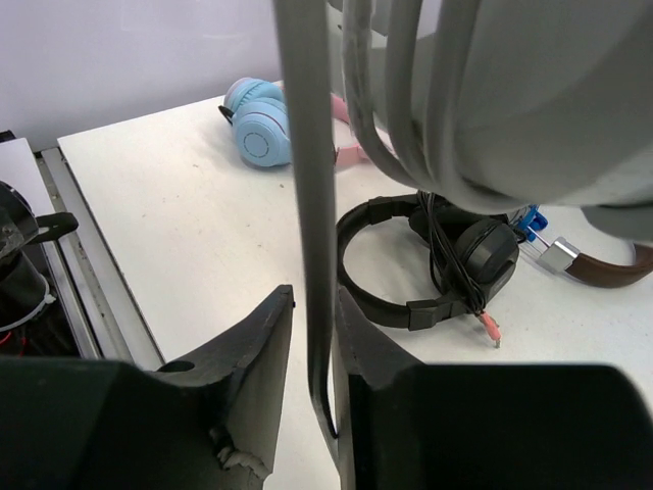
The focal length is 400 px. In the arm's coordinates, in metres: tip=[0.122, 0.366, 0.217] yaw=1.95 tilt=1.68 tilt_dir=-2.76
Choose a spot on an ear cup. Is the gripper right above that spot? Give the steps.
Ear cup: at (261, 119)
Going straight down, the gripper lands at: (304, 467)
Gap right in the image ≈ -0.066 m
Gap up in the image ≈ 0.346 m
Image right, in the arm's axes = (cos(yaw), sin(yaw)) = (cos(1.95), sin(1.95)) = (-0.370, 0.929)
Image up, in the arm's axes = (-sin(yaw), cos(yaw)) = (-0.929, -0.370)
Move = gap right × image right + gap up × image up = -0.066 × (-0.370, 0.929) + 0.346 × (-0.929, -0.370) = (-0.297, -0.189) m
Goal = tip + move = (0.122, 0.366) + (-0.297, -0.189) = (-0.175, 0.177) m
Length of the move = √((-0.297)² + (-0.189)²) = 0.352 m
Lined up (within 0.02 m)? 0.352 ≥ 0.02, so no
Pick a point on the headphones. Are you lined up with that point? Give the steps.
Headphones: at (484, 245)
Going straight down, the gripper lands at: (304, 467)
Gap right in the image ≈ 0.150 m
Gap up in the image ≈ 0.158 m
Image right, in the arm's axes = (cos(yaw), sin(yaw)) = (cos(1.95), sin(1.95)) = (-0.370, 0.929)
Image up, in the arm's axes = (-sin(yaw), cos(yaw)) = (-0.929, -0.370)
Move = gap right × image right + gap up × image up = 0.150 × (-0.370, 0.929) + 0.158 × (-0.929, -0.370) = (-0.202, 0.081) m
Goal = tip + move = (0.122, 0.366) + (-0.202, 0.081) = (-0.080, 0.447) m
Length of the move = √((-0.202)² + 0.081²) = 0.218 m
Lined up (within 0.02 m)? 0.218 ≥ 0.02, so no
